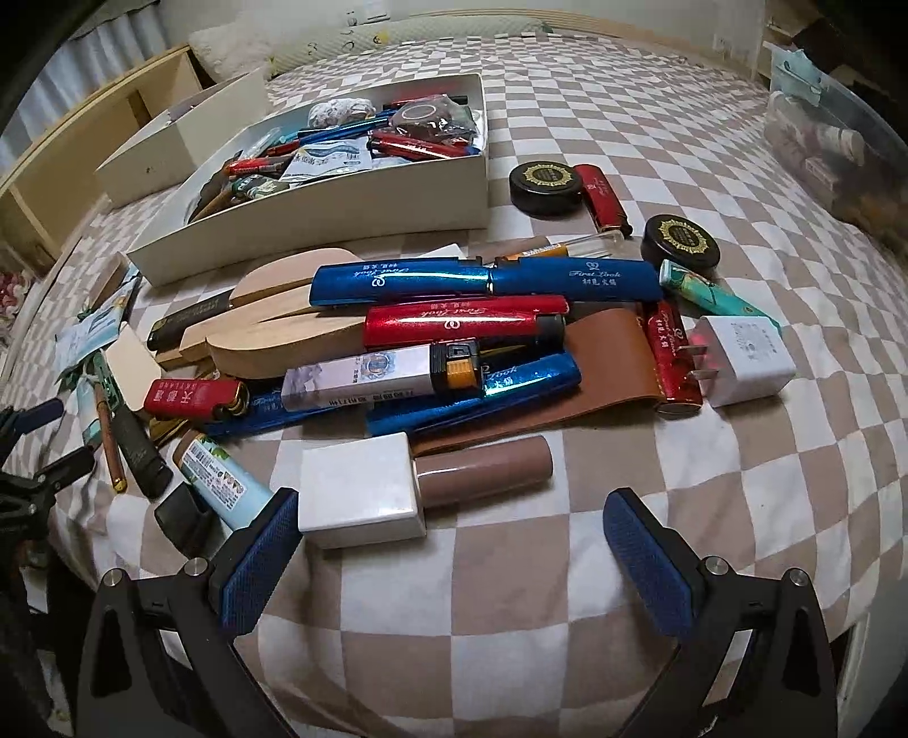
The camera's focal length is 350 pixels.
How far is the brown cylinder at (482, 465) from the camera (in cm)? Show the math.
Actual size ≈ 1.7 cm
Endpoints: (479, 447), (489, 497)
Size in pixels = √((489 − 479)² + (497 − 447)²) = 51 px
Depth = focal length × actual size / size in pixels = 350 × 1.7 / 51 = 11.7 cm
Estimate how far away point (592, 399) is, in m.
0.123
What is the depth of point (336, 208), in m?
0.179
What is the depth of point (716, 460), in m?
0.109
